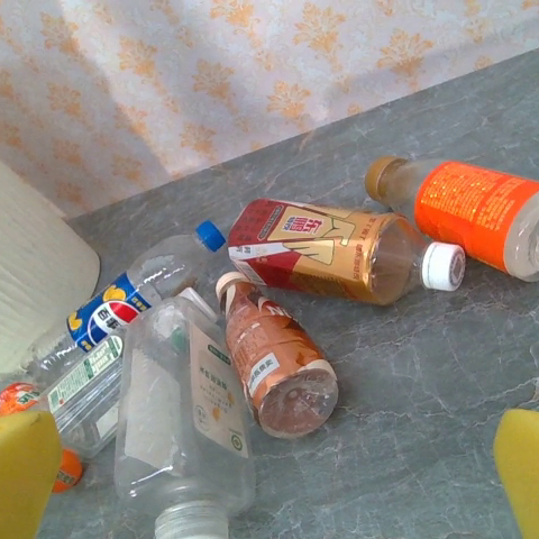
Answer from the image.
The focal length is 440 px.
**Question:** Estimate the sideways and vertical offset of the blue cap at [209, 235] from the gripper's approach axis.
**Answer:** Left by 6.5 cm, down by 9.0 cm.

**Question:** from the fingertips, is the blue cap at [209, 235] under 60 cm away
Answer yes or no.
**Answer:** Yes

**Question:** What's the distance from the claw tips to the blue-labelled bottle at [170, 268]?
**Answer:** 35.0 cm.

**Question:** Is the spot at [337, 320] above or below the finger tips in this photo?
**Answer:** Above.

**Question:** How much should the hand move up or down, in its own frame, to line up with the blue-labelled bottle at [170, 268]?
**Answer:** Down by 11.7 cm.

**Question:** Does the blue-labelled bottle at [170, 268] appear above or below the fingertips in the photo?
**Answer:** Above.

